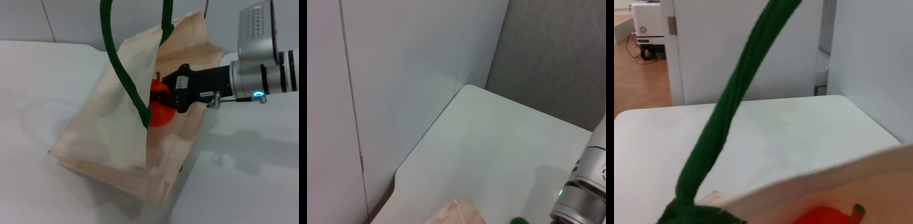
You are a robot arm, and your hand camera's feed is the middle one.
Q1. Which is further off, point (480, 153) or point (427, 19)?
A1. Point (480, 153)

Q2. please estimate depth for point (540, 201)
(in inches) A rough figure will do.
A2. Approximately 23 inches

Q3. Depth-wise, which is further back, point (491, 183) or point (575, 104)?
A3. Point (575, 104)

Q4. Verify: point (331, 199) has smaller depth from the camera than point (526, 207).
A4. Yes

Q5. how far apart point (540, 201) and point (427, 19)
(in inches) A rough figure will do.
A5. Approximately 16 inches

